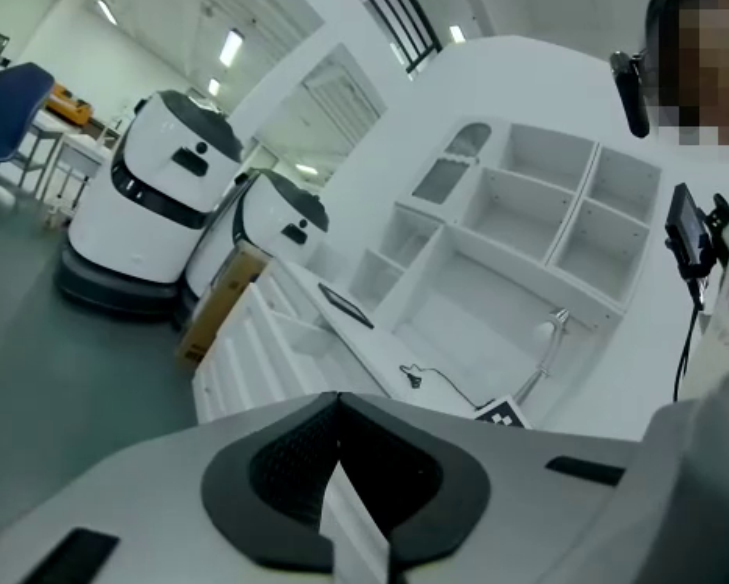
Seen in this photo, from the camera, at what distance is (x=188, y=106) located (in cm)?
61.6

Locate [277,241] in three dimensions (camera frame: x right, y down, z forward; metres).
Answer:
(-0.464, -0.270, 1.179)

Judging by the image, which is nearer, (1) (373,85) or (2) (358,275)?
(2) (358,275)

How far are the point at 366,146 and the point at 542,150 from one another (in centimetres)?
141.2

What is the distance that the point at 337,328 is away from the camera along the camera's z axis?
560 mm

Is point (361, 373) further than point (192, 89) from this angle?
No

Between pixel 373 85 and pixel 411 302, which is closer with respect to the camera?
pixel 411 302

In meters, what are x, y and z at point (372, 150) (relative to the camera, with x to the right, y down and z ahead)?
(0.086, -1.165, 1.761)

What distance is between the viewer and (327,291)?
2.593ft

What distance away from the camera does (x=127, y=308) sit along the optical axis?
2.535ft

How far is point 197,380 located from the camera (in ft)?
2.724

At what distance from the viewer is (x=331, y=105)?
2.561 m

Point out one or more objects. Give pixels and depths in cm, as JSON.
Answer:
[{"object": "white machine", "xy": [149, 210], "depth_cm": 70.1}]

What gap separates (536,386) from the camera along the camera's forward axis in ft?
2.363

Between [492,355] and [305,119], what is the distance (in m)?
4.178

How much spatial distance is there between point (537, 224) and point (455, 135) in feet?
1.891

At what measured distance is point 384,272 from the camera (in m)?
1.143

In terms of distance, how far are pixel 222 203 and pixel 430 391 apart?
1.456m
